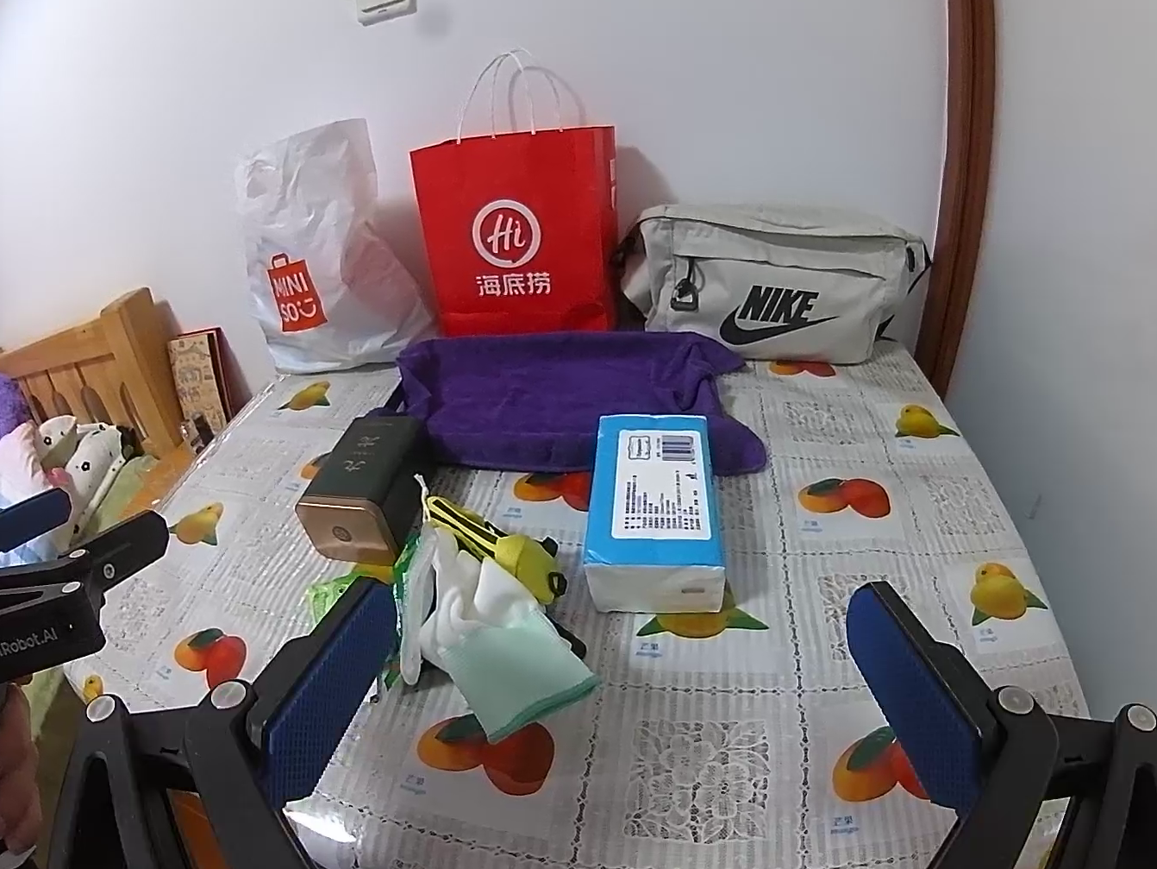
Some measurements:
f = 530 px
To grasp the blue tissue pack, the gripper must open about 3 in.
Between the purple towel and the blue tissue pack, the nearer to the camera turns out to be the blue tissue pack.
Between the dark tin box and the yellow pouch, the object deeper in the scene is the dark tin box.
